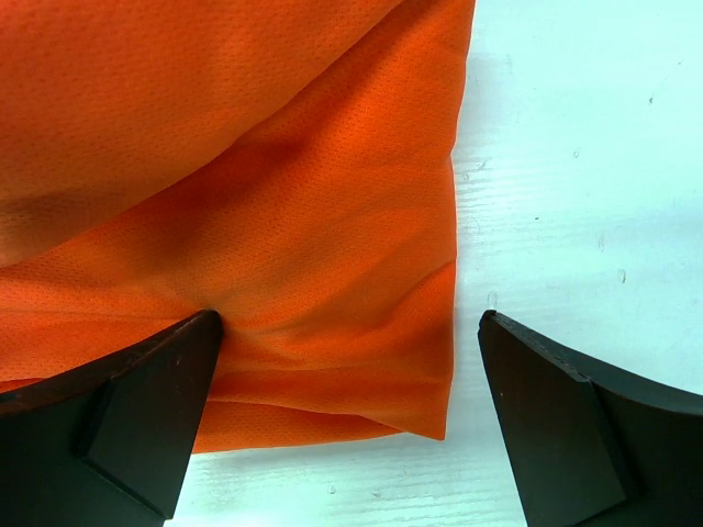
(1) Estimate the true distance between the spot at pixel [100, 483] and the spot at pixel [108, 144]. [centimetres]
Solution: 6.5 centimetres.
(2) which is deeper the spot at pixel [23, 379] or the spot at pixel [136, 373]
Solution: The spot at pixel [23, 379].
(3) Tell me: the spot at pixel [108, 144] or the spot at pixel [410, 350], which is nearer the camera?
Solution: The spot at pixel [108, 144].
(4) Is the spot at pixel [152, 282] in front of the spot at pixel [528, 83], as seen from the camera? Write 1 for yes and 0 for no.
Solution: 1
(5) Estimate how far from the lens the spot at pixel [100, 483] is. [centimetres]
Solution: 8.1 centimetres.
